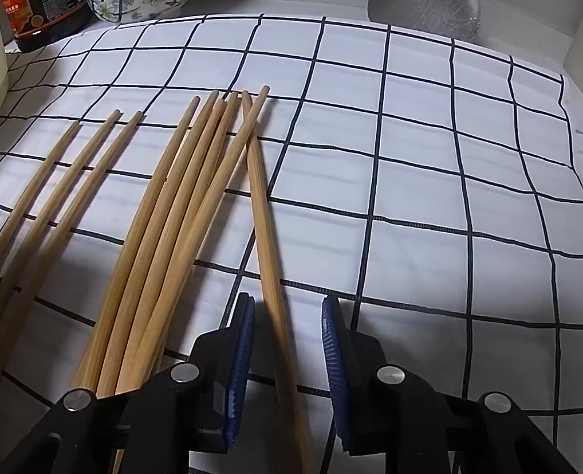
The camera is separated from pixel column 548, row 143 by 0.187 metres.
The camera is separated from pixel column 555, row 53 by 0.277 metres.
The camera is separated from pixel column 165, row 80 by 0.217 metres.
